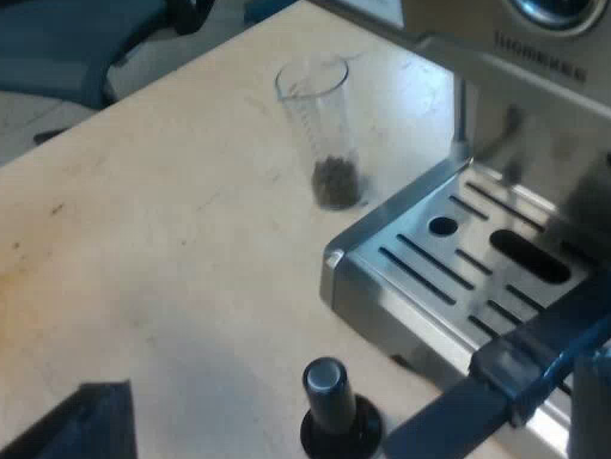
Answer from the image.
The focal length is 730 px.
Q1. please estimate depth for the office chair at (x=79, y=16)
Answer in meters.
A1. 1.355 m or so.

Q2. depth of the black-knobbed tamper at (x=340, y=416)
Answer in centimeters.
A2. 40.4 cm or so.

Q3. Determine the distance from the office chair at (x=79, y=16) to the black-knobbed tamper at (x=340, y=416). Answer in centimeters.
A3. My estimate is 114.8 cm.

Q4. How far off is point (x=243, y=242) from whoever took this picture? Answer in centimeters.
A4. Approximately 57.8 cm.

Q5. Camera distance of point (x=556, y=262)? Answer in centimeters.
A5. 43.4 cm from the camera.

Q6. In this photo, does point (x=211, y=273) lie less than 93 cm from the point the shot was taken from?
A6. Yes.

